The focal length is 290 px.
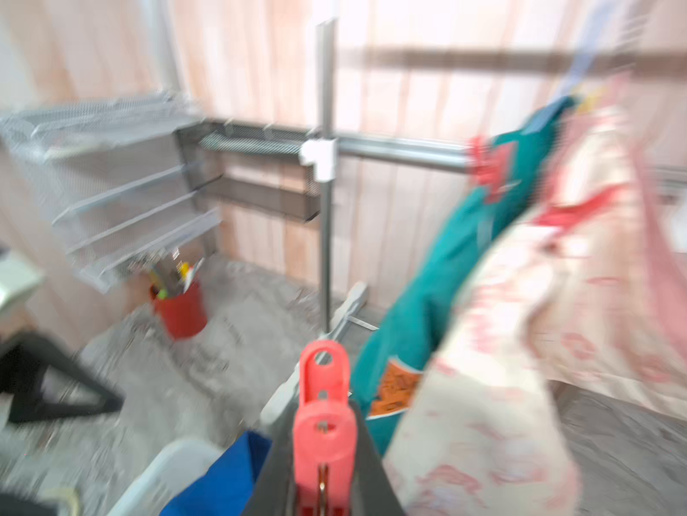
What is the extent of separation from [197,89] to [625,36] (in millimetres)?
790

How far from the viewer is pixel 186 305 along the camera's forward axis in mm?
605

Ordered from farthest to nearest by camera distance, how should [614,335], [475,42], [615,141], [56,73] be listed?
[56,73], [475,42], [614,335], [615,141]

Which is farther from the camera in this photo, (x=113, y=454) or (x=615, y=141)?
(x=113, y=454)

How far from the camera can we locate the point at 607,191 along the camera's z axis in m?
0.231

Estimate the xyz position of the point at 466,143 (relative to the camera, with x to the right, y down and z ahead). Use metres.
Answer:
(0.216, -0.190, 0.526)

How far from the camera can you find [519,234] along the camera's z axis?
20.9cm

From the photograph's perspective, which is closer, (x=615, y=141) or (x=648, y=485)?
(x=615, y=141)

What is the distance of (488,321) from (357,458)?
132mm

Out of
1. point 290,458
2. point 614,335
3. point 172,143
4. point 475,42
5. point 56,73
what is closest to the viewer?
point 290,458

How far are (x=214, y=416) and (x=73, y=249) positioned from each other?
1.319ft

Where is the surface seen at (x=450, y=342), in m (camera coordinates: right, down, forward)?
(0.065, 0.049, 0.185)

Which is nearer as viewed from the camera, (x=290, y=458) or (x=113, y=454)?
(x=290, y=458)

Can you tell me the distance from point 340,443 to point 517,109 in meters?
0.557

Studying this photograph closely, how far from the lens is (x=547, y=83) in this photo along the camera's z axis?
1.461 ft

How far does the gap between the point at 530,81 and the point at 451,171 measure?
0.163 m

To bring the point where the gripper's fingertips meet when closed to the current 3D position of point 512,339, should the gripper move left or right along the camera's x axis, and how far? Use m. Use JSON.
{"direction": "right", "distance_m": 0.099}

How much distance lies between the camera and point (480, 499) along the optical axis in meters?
0.228

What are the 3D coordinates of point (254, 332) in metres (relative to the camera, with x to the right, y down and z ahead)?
(-0.217, 0.166, 0.678)

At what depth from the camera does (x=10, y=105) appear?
1.487ft

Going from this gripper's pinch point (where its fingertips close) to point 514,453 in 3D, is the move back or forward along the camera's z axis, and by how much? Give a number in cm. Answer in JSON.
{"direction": "forward", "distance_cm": 8.8}

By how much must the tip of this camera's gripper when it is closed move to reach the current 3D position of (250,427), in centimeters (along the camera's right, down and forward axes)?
(-16.1, 23.2, 41.0)

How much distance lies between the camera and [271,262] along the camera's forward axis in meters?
0.865

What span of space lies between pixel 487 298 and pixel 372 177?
485mm

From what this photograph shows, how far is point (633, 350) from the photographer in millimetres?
266

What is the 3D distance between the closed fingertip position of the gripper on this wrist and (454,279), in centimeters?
15.4

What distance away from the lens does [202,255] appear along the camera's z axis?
0.892 meters
